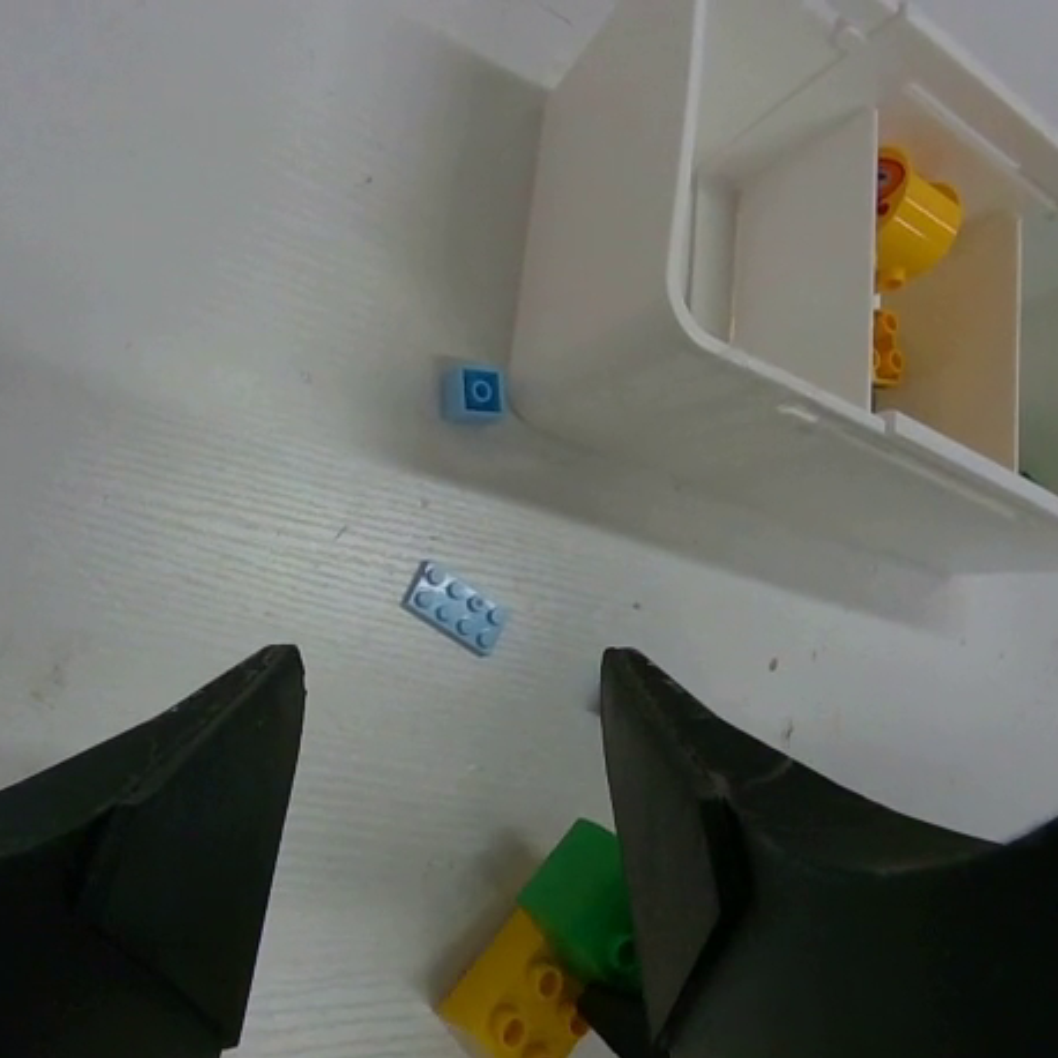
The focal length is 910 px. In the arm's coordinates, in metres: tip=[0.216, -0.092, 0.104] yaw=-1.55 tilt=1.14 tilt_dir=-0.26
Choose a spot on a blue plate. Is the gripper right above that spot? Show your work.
Blue plate: pixel (453, 606)
Going straight down, the gripper lands at: (270, 687)
Gap right in the picture ≈ 0.054 m
Gap up in the picture ≈ 0.025 m
Picture right, in the arm's axes = (cos(yaw), sin(yaw)) = (cos(-1.55), sin(-1.55)) = (0.021, -1.000)
Picture up, in the arm's axes = (-sin(yaw), cos(yaw)) = (1.000, 0.021)
Move = gap right * picture right + gap up * picture up = 0.054 * (0.021, -1.000) + 0.025 * (1.000, 0.021) = (0.026, -0.053) m
Target = tip + move = (0.216, -0.092) + (0.026, -0.053) = (0.242, -0.145) m
Distance to move = sqrt(0.026^2 + (-0.053)^2) = 0.059 m
Lined up (within 0.02 m)? 0.059 >= 0.02, so no
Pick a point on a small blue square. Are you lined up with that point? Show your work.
Small blue square: pixel (477, 389)
Going straight down, the gripper lands at: (270, 687)
Gap right in the picture ≈ 0.057 m
Gap up in the picture ≈ 0.091 m
Picture right, in the arm's axes = (cos(yaw), sin(yaw)) = (cos(-1.55), sin(-1.55)) = (0.021, -1.000)
Picture up, in the arm's axes = (-sin(yaw), cos(yaw)) = (1.000, 0.021)
Move = gap right * picture right + gap up * picture up = 0.057 * (0.021, -1.000) + 0.091 * (1.000, 0.021) = (0.092, -0.055) m
Target = tip + move = (0.216, -0.092) + (0.092, -0.055) = (0.308, -0.147) m
Distance to move = sqrt(0.092^2 + (-0.055)^2) = 0.107 m
Lined up (within 0.02 m)? 0.107 >= 0.02, so no
